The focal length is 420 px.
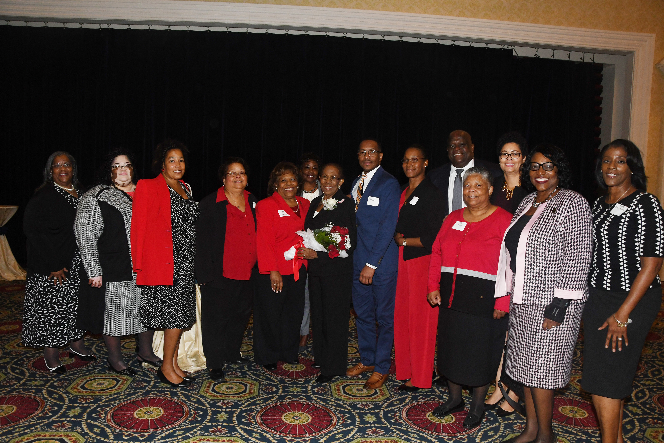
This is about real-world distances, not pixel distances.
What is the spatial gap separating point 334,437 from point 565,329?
1522 mm

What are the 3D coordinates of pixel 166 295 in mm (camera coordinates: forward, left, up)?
(3215, 1258, -560)

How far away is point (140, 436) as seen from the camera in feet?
8.57

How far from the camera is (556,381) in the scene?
2328 millimetres

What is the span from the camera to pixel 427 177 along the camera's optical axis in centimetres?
341

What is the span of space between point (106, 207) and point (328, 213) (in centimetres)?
177

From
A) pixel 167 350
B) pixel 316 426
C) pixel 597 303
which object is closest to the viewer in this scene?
pixel 597 303

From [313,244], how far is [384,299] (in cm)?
73

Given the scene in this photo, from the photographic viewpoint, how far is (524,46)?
295 inches

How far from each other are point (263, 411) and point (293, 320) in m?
0.88

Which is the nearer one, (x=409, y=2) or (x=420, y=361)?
(x=420, y=361)

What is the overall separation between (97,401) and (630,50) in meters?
9.29

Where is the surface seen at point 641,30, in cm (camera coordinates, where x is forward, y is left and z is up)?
(743, -545, 336)

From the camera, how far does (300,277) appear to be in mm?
3684

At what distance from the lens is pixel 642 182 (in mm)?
2256

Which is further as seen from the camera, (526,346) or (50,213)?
(50,213)

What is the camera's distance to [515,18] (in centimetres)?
711

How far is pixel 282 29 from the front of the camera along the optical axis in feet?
23.8

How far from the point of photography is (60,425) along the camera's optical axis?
273 centimetres

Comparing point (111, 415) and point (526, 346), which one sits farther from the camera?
point (111, 415)

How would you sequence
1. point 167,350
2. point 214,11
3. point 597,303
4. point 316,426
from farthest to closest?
point 214,11, point 167,350, point 316,426, point 597,303

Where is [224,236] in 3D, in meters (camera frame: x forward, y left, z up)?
(3.46, 0.88, -0.12)

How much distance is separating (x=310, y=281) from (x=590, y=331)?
2.00 m
